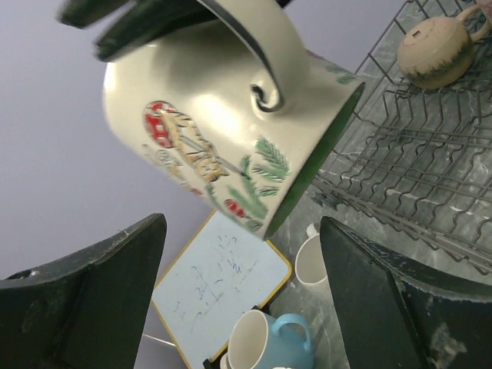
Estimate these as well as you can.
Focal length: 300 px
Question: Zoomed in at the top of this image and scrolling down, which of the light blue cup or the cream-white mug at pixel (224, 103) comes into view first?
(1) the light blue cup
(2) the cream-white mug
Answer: (2) the cream-white mug

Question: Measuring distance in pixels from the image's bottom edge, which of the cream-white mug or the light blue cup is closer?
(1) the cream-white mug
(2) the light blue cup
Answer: (2) the light blue cup

